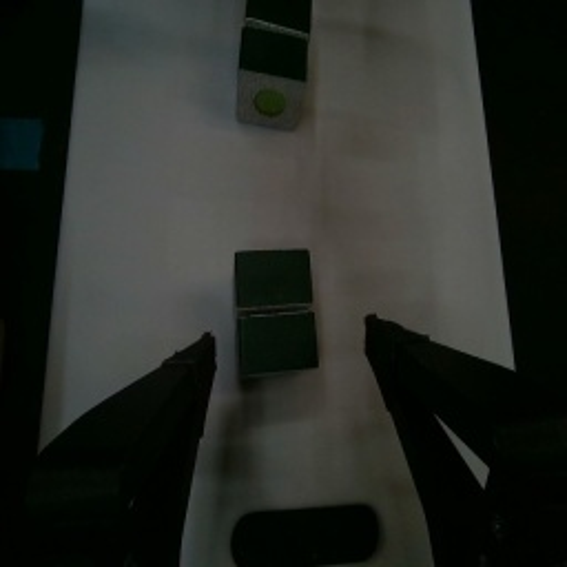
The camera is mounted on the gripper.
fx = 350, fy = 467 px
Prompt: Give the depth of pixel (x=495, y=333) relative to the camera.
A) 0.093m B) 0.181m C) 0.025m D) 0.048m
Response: B

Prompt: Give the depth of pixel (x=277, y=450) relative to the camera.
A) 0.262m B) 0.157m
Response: B

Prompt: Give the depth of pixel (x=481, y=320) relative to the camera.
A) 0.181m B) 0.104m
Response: A

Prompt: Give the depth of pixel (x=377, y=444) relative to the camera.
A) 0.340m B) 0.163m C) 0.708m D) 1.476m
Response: B

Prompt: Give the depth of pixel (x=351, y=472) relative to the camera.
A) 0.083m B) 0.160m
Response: B

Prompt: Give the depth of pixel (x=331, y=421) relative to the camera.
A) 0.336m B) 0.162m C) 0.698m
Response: B

